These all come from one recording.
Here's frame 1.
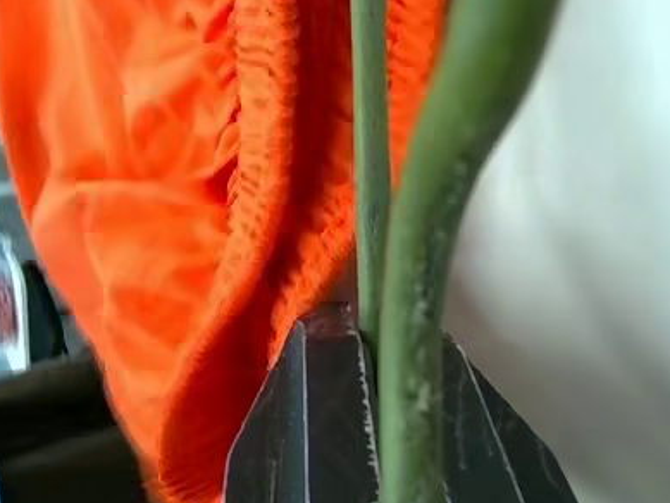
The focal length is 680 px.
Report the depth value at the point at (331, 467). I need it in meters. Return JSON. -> {"answer_m": 0.060}
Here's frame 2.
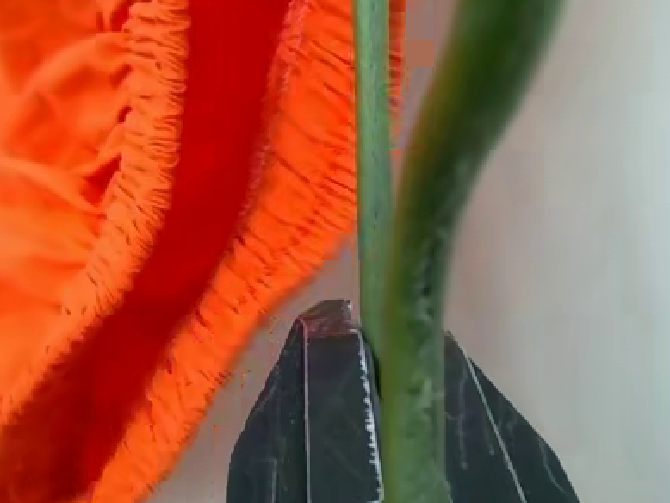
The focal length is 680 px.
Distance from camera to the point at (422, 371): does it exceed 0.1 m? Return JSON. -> {"answer": false}
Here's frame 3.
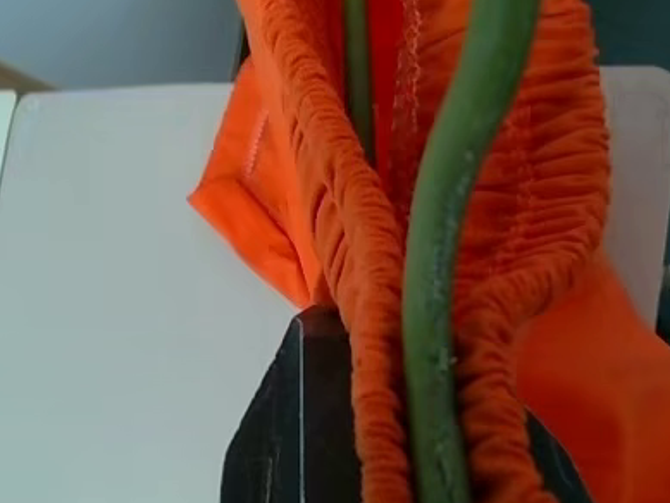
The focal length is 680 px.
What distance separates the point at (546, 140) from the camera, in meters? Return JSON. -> {"answer_m": 0.089}
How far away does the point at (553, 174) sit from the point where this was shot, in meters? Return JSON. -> {"answer_m": 0.087}
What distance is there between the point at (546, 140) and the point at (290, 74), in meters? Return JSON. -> {"answer_m": 0.034}
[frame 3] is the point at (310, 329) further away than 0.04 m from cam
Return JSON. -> {"answer": true}
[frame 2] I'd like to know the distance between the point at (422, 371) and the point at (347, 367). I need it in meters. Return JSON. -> {"answer_m": 0.008}
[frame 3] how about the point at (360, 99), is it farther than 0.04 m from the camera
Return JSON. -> {"answer": true}
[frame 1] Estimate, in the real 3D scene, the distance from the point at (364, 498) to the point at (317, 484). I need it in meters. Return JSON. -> {"answer_m": 0.004}
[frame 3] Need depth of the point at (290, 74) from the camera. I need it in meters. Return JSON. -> {"answer_m": 0.088}
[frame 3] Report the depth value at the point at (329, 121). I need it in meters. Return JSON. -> {"answer_m": 0.081}
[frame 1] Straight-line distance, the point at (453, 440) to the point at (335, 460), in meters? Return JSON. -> {"answer_m": 0.012}
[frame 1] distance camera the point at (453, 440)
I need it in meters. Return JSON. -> {"answer_m": 0.065}
